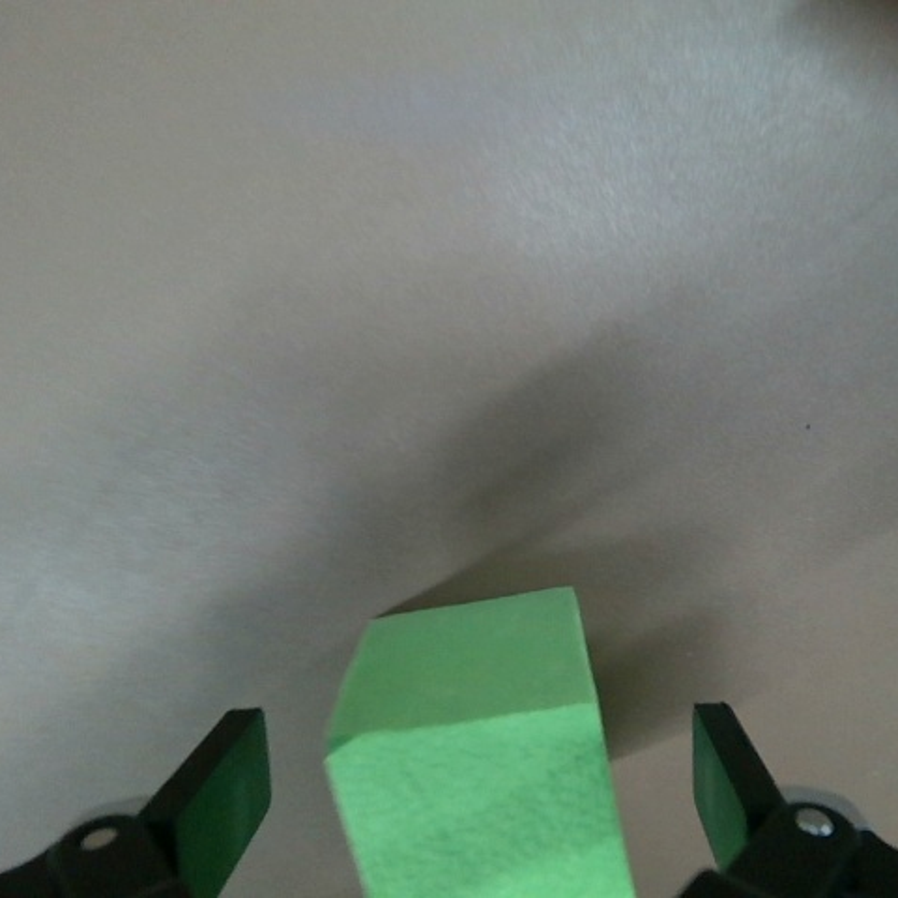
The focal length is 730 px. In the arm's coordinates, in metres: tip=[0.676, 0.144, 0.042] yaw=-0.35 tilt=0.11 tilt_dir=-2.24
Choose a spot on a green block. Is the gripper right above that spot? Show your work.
Green block: pixel (464, 749)
Spot straight below the gripper: (482, 715)
Offset right in the image: about -0.002 m
Offset up in the image: about 0.006 m, after correcting for the viewing angle (in raw pixels, the point is below the landing spot)
Image right, in the arm's axes = (cos(yaw), sin(yaw)) = (cos(-0.35), sin(-0.35)) = (0.939, -0.343)
Image up, in the arm's axes = (-sin(yaw), cos(yaw)) = (0.343, 0.939)
Move = offset right * image right + offset up * image up = -0.002 * (0.939, -0.343) + 0.006 * (0.343, 0.939) = (0.000, 0.006) m
Goal = tip + move = (0.676, 0.144) + (0.000, 0.006) = (0.676, 0.150) m
Length of the move = sqrt(0.000^2 + 0.006^2) = 0.006 m
Lined up (within 0.02 m)? 0.006 < 0.02, so yes
